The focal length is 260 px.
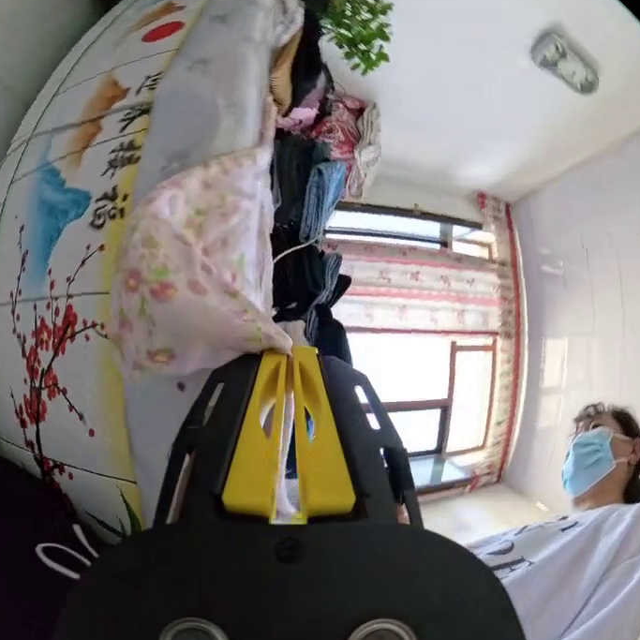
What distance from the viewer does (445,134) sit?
175.0cm

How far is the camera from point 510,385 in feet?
8.328

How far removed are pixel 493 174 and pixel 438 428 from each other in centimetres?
285.5

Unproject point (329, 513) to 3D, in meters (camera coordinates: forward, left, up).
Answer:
(0.057, -0.003, -0.050)

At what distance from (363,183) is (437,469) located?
291.2 centimetres

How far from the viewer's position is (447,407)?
277.2 centimetres

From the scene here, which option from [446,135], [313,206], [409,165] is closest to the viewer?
[313,206]

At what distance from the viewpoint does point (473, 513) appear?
2026 millimetres

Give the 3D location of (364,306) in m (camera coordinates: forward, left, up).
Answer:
(2.390, -0.401, 0.123)

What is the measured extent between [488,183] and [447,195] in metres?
0.505

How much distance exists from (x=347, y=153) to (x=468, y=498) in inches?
135.06

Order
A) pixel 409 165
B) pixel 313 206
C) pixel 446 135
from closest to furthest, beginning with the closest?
1. pixel 313 206
2. pixel 446 135
3. pixel 409 165

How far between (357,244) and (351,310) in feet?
2.013

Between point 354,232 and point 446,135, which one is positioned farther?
point 354,232

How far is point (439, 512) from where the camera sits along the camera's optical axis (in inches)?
83.21

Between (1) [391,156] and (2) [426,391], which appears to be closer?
(1) [391,156]

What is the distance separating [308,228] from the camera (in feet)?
3.147

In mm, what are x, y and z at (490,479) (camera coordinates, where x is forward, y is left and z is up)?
(2485, -2156, -1865)

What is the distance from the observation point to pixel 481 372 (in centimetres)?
281.0

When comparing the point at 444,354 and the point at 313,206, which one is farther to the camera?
the point at 444,354

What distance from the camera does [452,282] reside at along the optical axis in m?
2.543

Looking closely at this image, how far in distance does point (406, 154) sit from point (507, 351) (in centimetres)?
228.1

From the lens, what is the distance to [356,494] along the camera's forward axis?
60 millimetres
